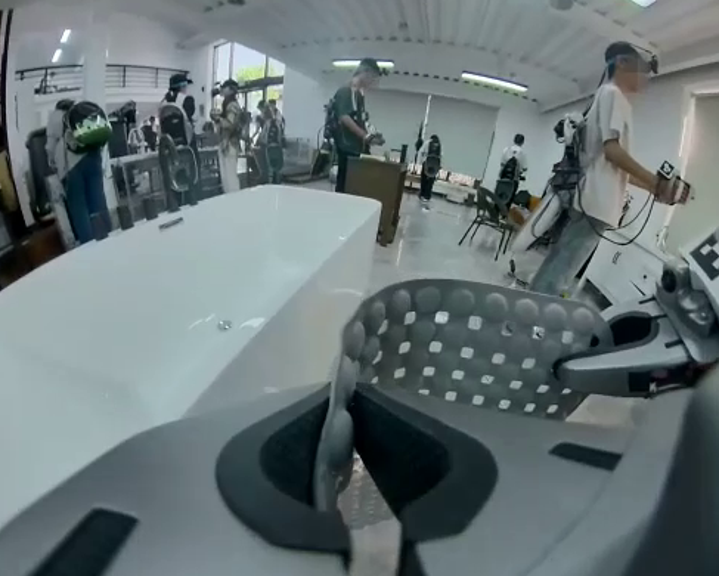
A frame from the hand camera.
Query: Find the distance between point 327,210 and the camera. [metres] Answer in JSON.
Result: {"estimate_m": 1.14}
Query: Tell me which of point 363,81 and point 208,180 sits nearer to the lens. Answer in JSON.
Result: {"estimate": "point 363,81"}
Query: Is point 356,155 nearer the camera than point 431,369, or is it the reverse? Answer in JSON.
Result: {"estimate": "point 431,369"}
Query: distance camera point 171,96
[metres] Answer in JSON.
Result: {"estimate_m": 1.25}
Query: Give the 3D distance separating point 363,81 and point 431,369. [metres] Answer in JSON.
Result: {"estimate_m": 2.49}
